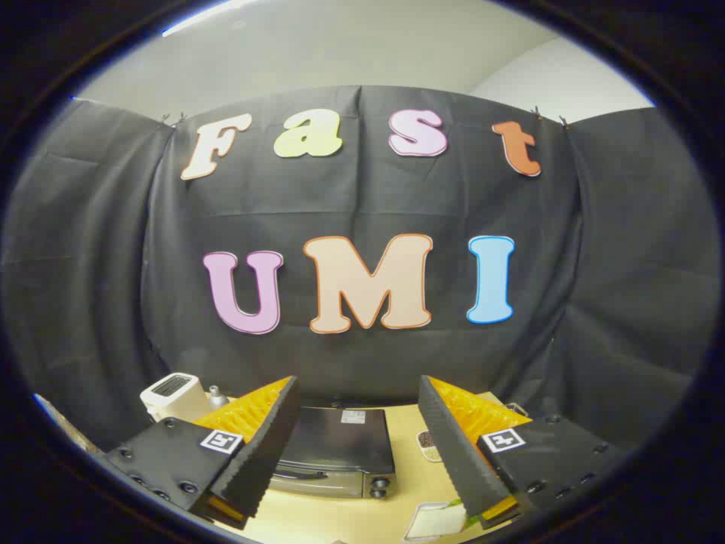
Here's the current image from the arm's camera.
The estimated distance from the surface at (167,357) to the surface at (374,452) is 93 centimetres.
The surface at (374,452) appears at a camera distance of 32 centimetres.
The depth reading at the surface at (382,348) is 70 centimetres.
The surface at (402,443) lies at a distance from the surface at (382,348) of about 34 centimetres.
